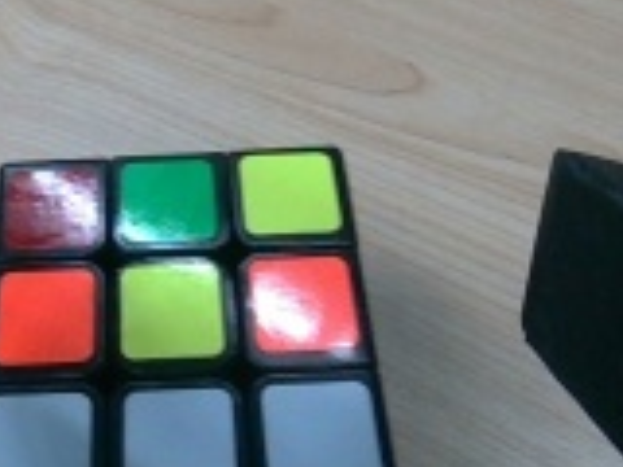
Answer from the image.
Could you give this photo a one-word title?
Puzzle
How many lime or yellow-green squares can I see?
There are two yellow-green squares.
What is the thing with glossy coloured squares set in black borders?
It is a scrambled puzzle cube, like a Rubik's Cube.
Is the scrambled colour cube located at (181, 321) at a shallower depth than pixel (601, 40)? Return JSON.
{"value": true}
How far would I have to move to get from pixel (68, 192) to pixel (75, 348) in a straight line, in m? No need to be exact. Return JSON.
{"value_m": 0.02}
